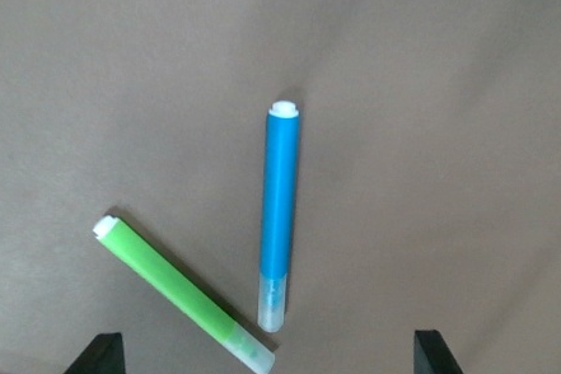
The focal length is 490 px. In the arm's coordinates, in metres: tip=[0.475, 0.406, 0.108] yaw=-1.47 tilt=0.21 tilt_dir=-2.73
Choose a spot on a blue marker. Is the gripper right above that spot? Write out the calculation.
Blue marker: pixel (276, 216)
Spot straight below the gripper: (266, 211)
Offset right in the image ≈ 0.006 m
Offset up in the image ≈ -0.004 m
Image right, in the arm's axes = (cos(yaw), sin(yaw)) = (cos(-1.47), sin(-1.47)) = (0.101, -0.995)
Image up, in the arm's axes = (-sin(yaw), cos(yaw)) = (0.995, 0.101)
Move = offset right × image right + offset up × image up = 0.006 × (0.101, -0.995) + (-0.004) × (0.995, 0.101) = (-0.003, -0.006) m
Target = tip + move = (0.475, 0.406) + (-0.003, -0.006) = (0.472, 0.400) m
Length of the move = √((-0.003)² + (-0.006)²) = 0.007 m
Lined up (within 0.02 m)? 0.007 < 0.02, so yes
